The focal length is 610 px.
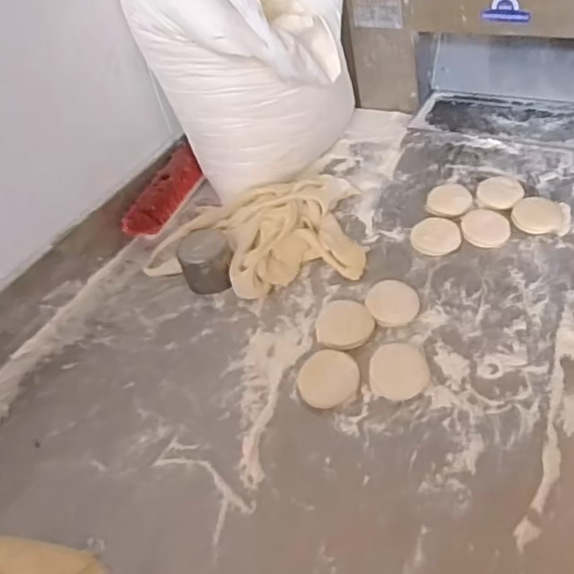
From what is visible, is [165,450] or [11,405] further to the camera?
[11,405]

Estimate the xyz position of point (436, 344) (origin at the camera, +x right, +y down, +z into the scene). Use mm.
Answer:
(200, 71, 803)

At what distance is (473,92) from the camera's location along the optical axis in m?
1.24

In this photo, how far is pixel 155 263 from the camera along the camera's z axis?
1.03 m

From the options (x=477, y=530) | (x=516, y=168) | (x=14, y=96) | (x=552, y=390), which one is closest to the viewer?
(x=477, y=530)

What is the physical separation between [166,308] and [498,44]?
2.807 ft

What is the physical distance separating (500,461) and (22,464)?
22.20 inches

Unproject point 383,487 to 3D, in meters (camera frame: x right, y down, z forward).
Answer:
(0.108, 0.211, 0.693)

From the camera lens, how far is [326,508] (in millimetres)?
689

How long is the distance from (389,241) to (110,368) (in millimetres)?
443

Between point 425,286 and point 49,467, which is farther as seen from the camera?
point 425,286

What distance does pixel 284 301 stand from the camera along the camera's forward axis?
915mm

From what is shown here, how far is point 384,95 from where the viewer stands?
48.31 inches

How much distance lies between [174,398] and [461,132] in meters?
0.72

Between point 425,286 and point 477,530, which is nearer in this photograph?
point 477,530

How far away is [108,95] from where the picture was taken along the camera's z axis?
992mm

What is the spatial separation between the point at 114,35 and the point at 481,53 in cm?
73.7

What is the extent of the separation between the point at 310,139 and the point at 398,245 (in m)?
0.29

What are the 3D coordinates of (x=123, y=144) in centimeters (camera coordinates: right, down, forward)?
(-27.2, -24.7, 103.7)

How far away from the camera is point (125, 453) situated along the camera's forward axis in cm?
78.7

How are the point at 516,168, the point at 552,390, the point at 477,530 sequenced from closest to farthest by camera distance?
the point at 477,530 < the point at 552,390 < the point at 516,168

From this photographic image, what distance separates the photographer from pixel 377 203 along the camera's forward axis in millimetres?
1032

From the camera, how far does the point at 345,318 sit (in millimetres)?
859
